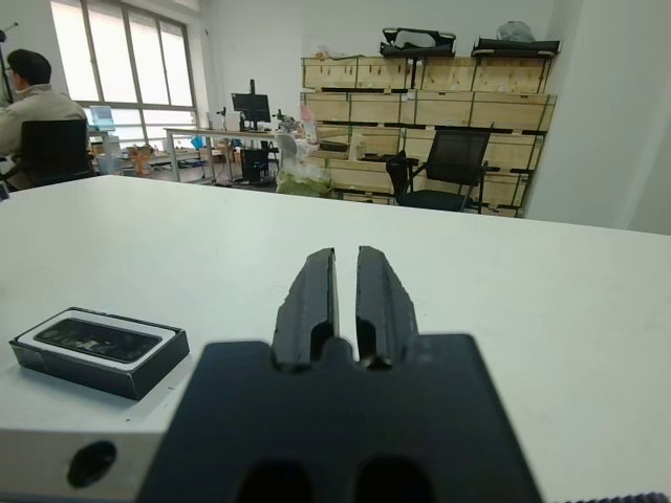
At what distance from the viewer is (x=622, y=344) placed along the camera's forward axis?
26.2 centimetres

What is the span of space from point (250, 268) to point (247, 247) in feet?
0.234

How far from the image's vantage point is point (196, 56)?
4.208 m

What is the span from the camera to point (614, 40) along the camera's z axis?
1820 millimetres

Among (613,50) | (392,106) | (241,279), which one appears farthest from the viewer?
(392,106)

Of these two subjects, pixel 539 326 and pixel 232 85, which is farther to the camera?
pixel 232 85

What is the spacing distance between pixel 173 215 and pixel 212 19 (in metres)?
4.744

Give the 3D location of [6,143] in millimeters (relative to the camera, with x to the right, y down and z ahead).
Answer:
(-1639, -607, 1426)

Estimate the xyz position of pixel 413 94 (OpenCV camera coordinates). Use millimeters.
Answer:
(521, -1354, 2416)

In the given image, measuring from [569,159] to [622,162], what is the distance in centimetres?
29.8

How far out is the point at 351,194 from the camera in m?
2.651

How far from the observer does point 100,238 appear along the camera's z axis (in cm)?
43.9

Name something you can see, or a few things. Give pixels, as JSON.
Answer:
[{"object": "person", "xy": [37, 100]}]

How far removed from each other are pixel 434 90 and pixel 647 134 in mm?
1410

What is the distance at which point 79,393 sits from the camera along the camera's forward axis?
19.3cm

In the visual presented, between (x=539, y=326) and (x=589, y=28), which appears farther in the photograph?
(x=589, y=28)

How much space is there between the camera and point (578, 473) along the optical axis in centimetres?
15.8

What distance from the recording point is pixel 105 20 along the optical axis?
3401 mm
